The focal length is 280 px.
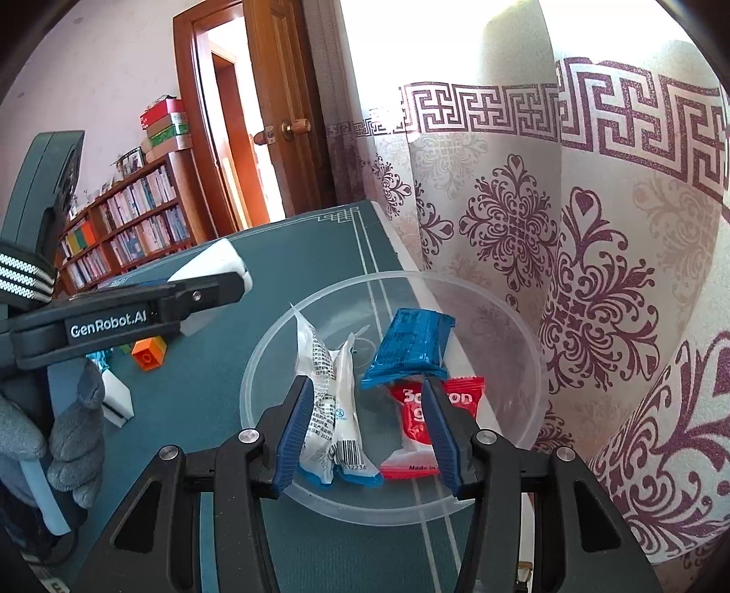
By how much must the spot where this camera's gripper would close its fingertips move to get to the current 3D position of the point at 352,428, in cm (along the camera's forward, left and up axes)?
(2.5, 0.9, -3.3)

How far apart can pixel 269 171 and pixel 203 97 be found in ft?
5.47

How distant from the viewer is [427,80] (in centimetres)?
17.6

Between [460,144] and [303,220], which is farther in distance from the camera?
[303,220]

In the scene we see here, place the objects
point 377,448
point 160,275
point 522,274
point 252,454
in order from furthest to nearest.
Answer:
point 160,275
point 522,274
point 377,448
point 252,454

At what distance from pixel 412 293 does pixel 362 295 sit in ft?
0.16

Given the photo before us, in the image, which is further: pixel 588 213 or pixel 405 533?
pixel 405 533

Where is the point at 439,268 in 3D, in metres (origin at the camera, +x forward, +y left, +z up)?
(0.282, -0.076, 0.042)

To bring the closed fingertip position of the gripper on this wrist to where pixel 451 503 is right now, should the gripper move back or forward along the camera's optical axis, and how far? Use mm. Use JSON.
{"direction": "back", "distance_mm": 19}

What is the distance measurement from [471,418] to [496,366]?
14.2cm

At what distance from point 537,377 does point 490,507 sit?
142mm

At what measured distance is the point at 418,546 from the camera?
0.386ft

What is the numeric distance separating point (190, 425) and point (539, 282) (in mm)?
358

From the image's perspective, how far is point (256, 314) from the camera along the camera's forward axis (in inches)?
12.66

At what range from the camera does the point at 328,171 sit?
1048 mm

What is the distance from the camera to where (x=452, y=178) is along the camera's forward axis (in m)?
0.23

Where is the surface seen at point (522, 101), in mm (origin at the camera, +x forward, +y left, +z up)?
(161, -133, 175)

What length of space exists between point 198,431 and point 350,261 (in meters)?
0.28

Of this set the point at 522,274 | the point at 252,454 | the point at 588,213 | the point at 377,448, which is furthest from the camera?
the point at 522,274

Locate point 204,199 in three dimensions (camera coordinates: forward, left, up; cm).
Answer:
(136.1, 94.9, 64.6)

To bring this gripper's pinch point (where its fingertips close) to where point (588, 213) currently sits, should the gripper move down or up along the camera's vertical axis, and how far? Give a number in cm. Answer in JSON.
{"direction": "up", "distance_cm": 8.4}

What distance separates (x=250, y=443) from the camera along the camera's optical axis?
0.07 m

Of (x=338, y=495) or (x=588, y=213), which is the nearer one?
(x=588, y=213)

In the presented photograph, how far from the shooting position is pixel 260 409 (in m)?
0.19

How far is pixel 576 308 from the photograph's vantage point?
0.13 meters

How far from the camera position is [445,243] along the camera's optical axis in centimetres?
26.4

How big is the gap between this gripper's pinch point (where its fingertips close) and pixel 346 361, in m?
0.06
